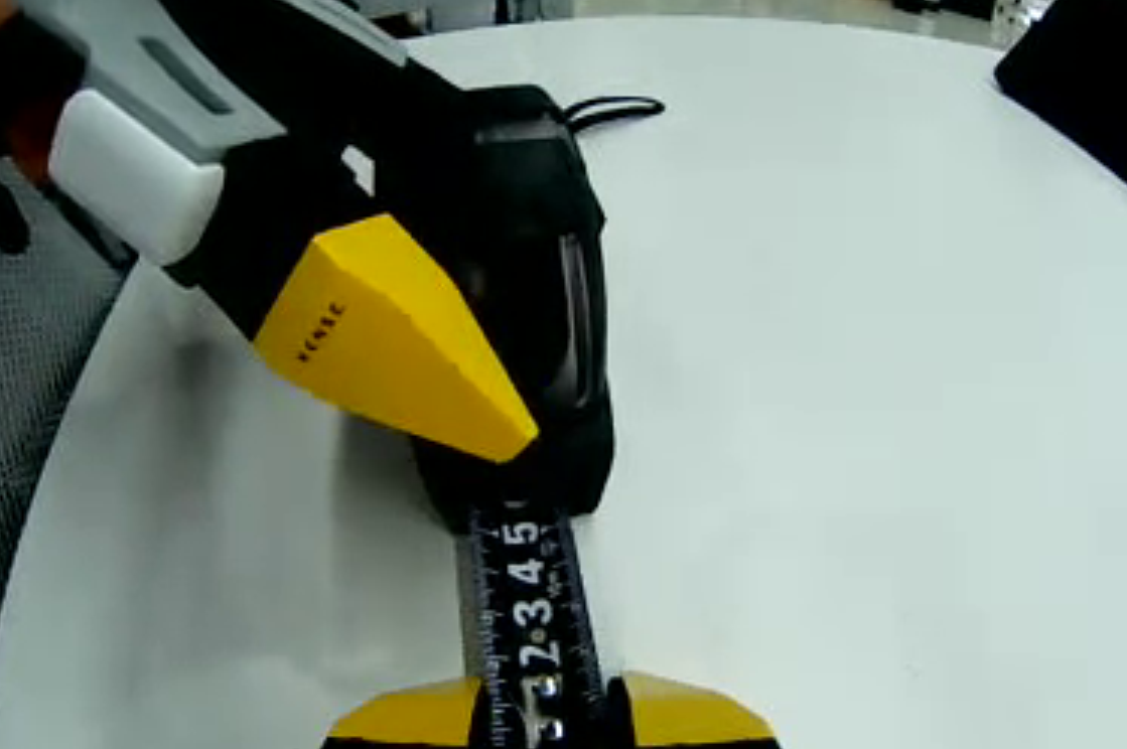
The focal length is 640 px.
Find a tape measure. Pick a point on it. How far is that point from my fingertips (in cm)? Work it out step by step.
Where the fingertips would meet: pixel (551, 672), depth ≈ 12.5 cm
Tape measure: pixel (530, 635), depth ≈ 11.9 cm
Forward = object depth - fingertip depth = 11.9 - 12.5 = -0.6 cm
Right of the fingertips ≈ -0.4 cm
Down from the fingertips ≈ -1.2 cm
Total distance = √(forward² + right² + down²) = √((-0.6)² + (-0.4)² + (-1.2)²) = 1.4 cm
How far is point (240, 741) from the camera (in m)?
0.12
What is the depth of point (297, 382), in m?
0.11
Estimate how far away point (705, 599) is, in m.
0.14
